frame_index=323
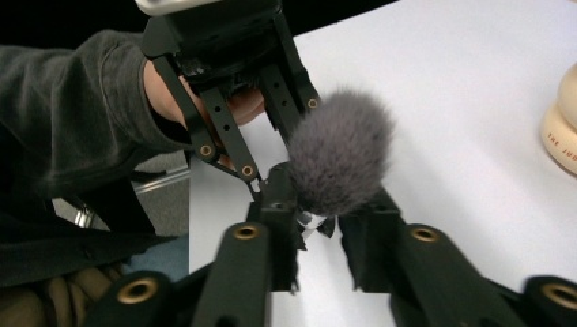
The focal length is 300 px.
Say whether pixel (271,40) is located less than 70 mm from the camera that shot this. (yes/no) no
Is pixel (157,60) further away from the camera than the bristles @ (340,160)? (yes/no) yes
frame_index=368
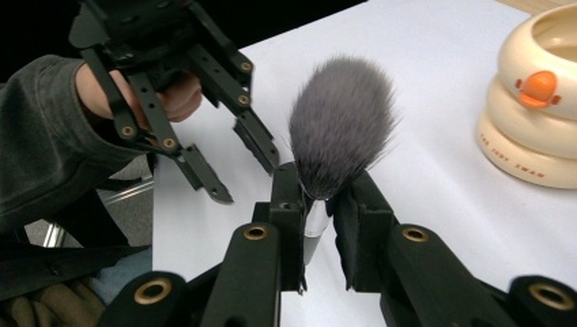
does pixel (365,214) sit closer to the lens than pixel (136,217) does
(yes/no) yes
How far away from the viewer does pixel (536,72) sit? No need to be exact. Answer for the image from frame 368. About 176 mm.
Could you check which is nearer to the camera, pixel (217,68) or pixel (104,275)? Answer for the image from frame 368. Pixel (217,68) is the nearer one.
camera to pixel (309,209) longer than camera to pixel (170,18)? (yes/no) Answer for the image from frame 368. no
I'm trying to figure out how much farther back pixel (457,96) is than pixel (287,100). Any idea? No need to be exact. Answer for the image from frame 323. Pixel (457,96) is farther by 147 mm.
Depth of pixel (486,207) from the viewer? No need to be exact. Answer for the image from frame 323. I'd estimate 221 mm.
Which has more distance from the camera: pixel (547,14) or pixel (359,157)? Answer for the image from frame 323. Probably pixel (547,14).
